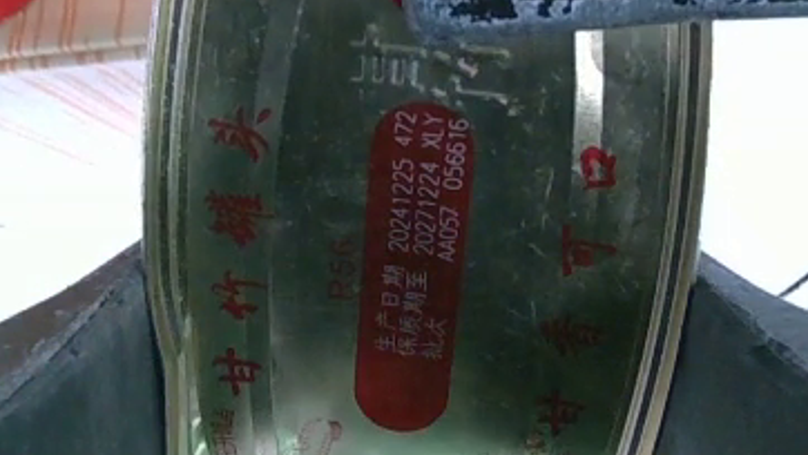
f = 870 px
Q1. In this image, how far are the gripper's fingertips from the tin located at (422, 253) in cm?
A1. 3.7

